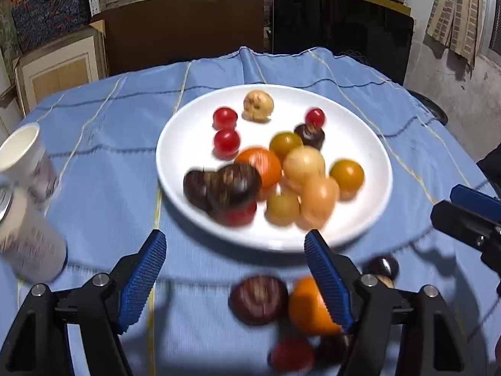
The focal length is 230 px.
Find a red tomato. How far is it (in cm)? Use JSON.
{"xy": [224, 117], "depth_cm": 28.0}
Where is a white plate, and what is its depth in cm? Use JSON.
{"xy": [184, 148], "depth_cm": 25.8}
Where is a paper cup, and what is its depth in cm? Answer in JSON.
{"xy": [36, 175], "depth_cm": 18.8}
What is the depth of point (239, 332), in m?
0.143
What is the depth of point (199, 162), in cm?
25.4
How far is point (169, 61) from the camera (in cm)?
108.2
